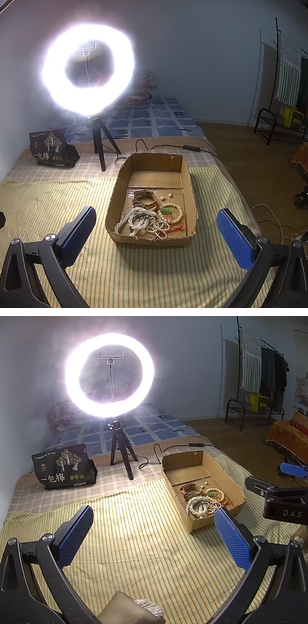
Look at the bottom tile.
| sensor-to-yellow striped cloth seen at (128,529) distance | 34.3 centimeters |
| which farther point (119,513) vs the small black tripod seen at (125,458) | the small black tripod seen at (125,458) |
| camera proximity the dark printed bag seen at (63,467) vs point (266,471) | the dark printed bag seen at (63,467) |
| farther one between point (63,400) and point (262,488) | point (63,400) |
